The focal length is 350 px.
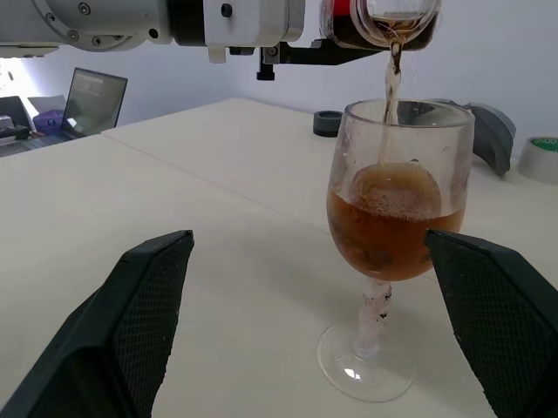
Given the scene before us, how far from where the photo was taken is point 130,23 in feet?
0.648

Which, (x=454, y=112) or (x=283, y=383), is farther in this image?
(x=283, y=383)

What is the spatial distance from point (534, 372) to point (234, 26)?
0.571ft

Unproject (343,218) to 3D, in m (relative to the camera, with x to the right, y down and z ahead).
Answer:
(0.034, 0.005, 0.174)

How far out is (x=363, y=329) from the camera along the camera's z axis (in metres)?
0.237

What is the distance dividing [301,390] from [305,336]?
0.136 ft

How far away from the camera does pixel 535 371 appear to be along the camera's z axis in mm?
62

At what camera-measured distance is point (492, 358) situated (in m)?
0.073

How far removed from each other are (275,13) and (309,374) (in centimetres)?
21.6

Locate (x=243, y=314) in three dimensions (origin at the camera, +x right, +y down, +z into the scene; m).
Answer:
(-0.025, 0.084, 0.270)

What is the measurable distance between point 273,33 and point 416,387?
0.228m

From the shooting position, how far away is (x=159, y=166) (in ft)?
1.744

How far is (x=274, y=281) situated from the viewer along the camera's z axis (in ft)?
0.995

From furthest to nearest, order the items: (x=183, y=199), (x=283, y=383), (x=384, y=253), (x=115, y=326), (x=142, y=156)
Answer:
(x=142, y=156), (x=183, y=199), (x=283, y=383), (x=384, y=253), (x=115, y=326)

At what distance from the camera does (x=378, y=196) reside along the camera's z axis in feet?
0.526

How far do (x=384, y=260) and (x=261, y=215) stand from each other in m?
0.245

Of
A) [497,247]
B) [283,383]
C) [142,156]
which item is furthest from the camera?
[142,156]

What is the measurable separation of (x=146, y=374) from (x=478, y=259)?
2.99 inches

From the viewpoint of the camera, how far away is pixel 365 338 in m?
0.239

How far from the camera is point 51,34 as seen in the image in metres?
0.198

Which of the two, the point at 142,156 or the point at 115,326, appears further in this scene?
the point at 142,156

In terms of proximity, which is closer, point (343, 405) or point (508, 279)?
point (508, 279)

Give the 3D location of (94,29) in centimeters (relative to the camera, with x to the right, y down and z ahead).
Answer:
(-10.6, -10.5, 19.9)
